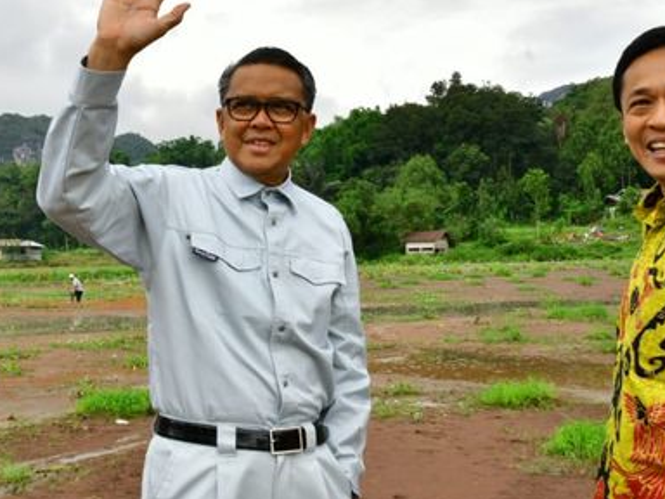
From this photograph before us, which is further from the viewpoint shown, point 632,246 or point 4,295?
point 632,246

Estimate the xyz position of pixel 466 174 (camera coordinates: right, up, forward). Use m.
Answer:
(10.28, 5.90, 70.92)

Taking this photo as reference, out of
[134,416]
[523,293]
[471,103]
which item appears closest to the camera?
[134,416]

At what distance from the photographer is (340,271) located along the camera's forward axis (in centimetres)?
253

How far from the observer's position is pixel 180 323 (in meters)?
2.28

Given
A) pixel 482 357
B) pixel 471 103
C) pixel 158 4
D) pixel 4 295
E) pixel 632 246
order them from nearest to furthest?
1. pixel 158 4
2. pixel 482 357
3. pixel 4 295
4. pixel 632 246
5. pixel 471 103

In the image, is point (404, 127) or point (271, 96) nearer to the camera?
point (271, 96)

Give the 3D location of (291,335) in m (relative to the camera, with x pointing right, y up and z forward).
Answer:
(-0.11, -0.22, 2.32)

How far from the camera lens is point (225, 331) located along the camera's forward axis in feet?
7.44

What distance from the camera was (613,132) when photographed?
6876 cm

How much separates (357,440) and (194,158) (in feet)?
241

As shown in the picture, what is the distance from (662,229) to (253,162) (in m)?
1.01

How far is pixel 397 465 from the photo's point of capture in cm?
698

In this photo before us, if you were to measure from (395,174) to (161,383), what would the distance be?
7184cm

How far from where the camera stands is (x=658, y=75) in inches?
83.4

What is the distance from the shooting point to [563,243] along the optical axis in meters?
45.3

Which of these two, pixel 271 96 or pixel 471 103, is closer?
pixel 271 96

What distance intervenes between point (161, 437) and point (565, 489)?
469 cm

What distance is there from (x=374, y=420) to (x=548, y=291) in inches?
687

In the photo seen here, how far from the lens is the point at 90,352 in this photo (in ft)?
48.1

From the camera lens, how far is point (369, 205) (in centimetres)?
5066

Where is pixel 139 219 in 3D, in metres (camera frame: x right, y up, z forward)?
(-0.51, 0.08, 2.34)

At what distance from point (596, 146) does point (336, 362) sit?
227 feet
